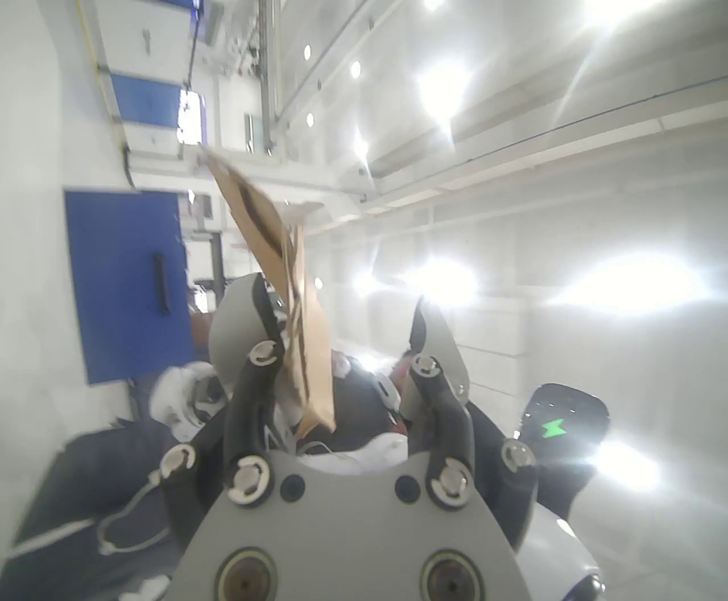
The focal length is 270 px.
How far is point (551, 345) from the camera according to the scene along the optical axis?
389.9cm

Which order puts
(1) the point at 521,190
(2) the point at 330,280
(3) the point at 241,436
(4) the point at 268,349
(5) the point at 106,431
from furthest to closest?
(2) the point at 330,280
(1) the point at 521,190
(5) the point at 106,431
(4) the point at 268,349
(3) the point at 241,436

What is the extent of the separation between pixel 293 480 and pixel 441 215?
18.226 ft

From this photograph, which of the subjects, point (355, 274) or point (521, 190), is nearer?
point (521, 190)

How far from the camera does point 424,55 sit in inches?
151.62

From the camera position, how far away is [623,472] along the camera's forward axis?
9.667 feet

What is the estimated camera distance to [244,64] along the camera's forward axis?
5484mm

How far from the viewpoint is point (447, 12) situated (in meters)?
3.315

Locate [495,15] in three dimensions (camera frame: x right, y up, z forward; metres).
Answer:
(1.729, 3.454, 2.997)

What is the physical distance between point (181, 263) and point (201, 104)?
650.0 cm

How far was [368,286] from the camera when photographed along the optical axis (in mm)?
6343

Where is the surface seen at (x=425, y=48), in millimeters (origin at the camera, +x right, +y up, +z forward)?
(1051, 3686, 3779)

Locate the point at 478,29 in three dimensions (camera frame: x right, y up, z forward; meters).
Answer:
(1.595, 3.464, 3.217)

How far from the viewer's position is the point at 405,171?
5441mm

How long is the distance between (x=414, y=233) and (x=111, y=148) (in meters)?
5.244

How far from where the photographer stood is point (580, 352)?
11.790 feet

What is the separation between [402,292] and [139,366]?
533.6 cm

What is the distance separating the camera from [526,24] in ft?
9.324

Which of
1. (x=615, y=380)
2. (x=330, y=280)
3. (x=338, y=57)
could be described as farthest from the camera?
(x=330, y=280)

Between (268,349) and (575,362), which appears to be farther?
(575,362)

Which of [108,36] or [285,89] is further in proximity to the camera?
[285,89]

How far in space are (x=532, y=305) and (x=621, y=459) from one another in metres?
2.194

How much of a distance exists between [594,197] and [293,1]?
19.597 feet
